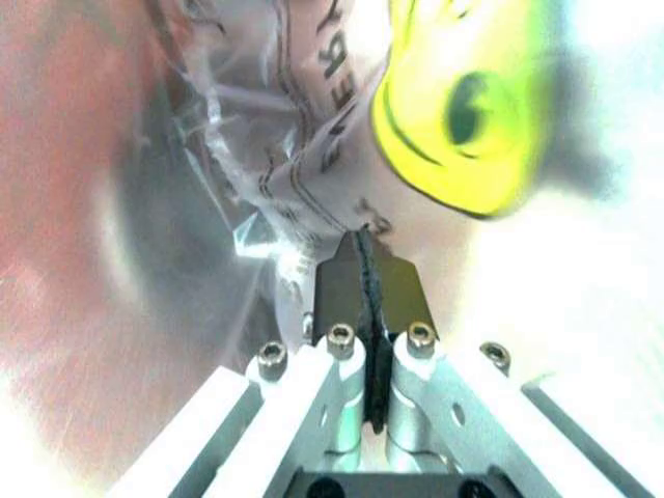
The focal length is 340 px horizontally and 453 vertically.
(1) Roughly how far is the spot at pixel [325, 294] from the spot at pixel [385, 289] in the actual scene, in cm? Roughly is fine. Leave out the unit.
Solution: 2
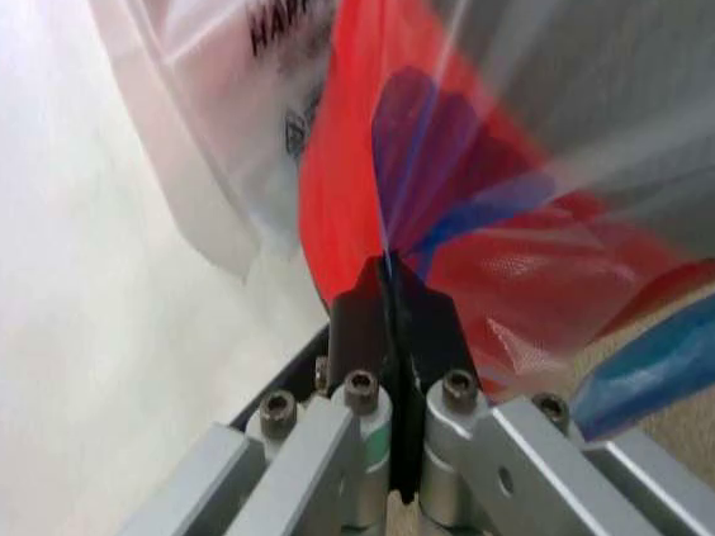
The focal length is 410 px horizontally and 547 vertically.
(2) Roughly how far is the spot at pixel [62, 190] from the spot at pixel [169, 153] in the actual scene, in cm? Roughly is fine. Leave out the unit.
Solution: 10
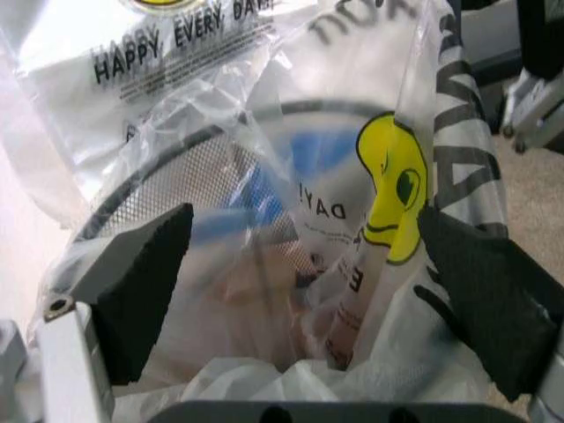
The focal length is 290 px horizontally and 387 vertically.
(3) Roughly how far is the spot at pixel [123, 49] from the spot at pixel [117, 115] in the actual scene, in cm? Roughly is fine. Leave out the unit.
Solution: 5
